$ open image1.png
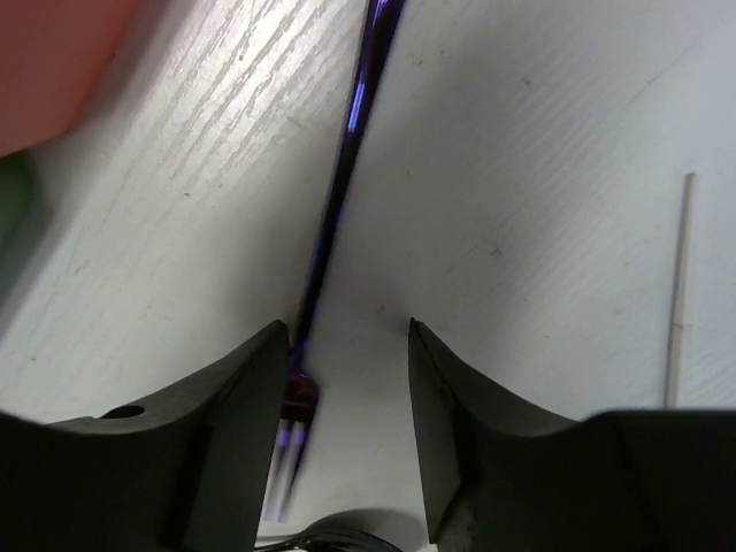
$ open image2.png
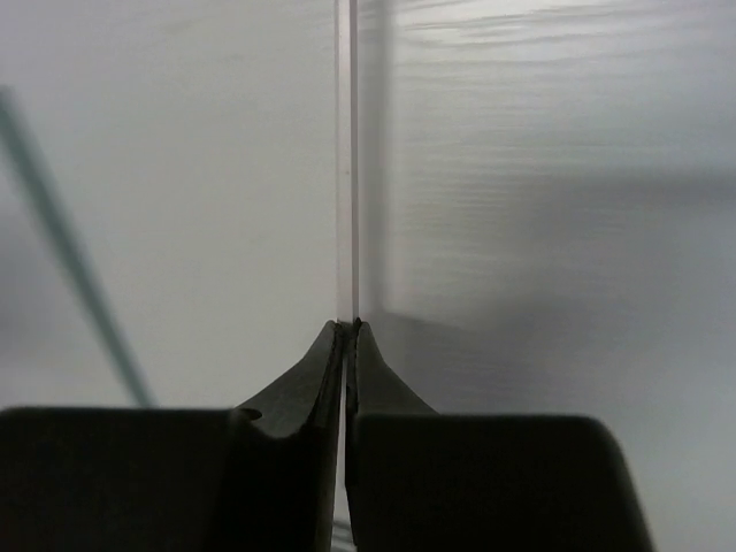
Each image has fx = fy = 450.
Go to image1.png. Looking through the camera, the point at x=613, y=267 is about 5.5 inches away.
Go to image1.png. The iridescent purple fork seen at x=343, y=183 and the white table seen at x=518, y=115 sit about 2.0 inches from each other.
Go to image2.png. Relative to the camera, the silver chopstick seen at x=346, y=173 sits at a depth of 6.1 inches.
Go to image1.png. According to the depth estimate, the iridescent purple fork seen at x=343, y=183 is 5.0 inches from the camera.
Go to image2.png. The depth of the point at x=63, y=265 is 9.1 inches.
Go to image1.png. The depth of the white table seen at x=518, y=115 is 4.7 inches.
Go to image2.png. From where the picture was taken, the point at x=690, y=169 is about 4.8 inches away.
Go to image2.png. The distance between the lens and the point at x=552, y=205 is 5.4 inches.
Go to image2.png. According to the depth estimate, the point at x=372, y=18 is 5.5 inches from the camera.
